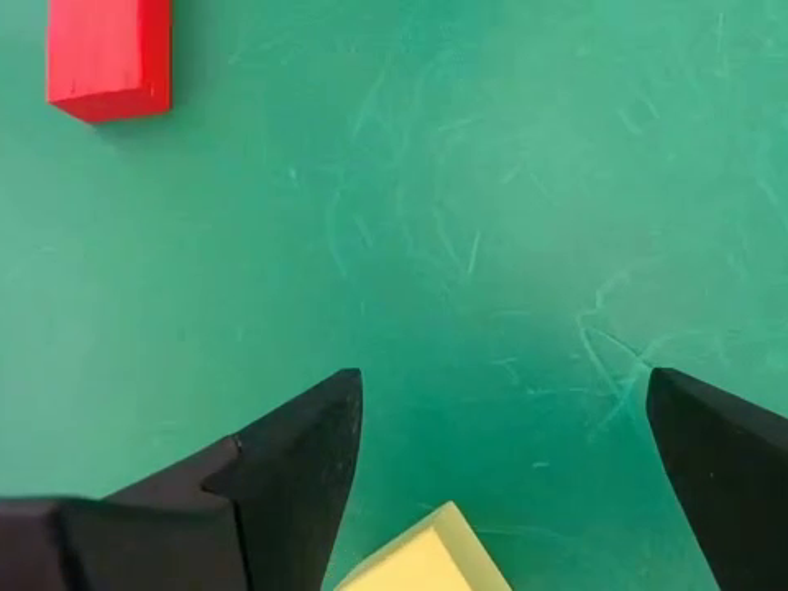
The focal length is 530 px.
> Sideways move to line up with the salmon-red bar seen at (107,33), please. No need to be exact.
That's 11 centimetres to the left.
> How far is the yellow block seen at (435,558) displaced vertically from the end effector's aim, in the end effector frame? No need to be exact.
About 3 centimetres down.
> Is the yellow block seen at (435,558) positioned to the left or right of the gripper in this frame?
That's left.
> What is the depth gap between the gripper fingertips and the salmon-red bar seen at (107,33), along the approach direction only? No need to be exact.
7 centimetres more.
